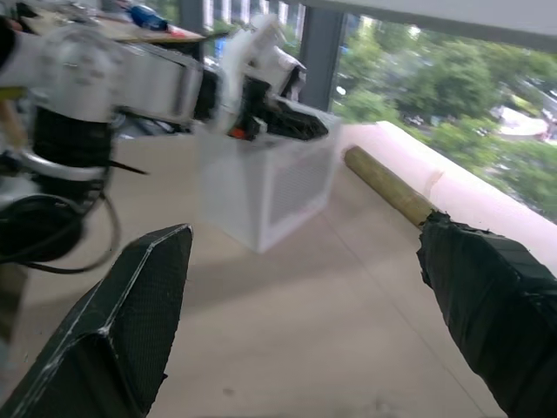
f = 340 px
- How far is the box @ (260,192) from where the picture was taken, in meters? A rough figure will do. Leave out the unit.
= 0.39
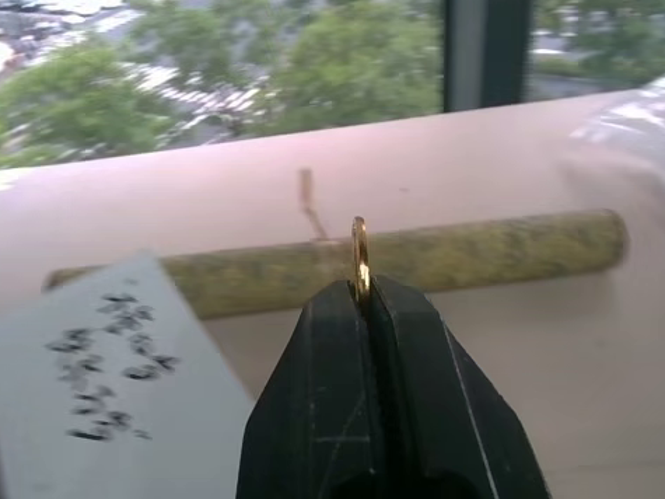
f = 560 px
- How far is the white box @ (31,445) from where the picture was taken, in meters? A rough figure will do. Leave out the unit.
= 0.13
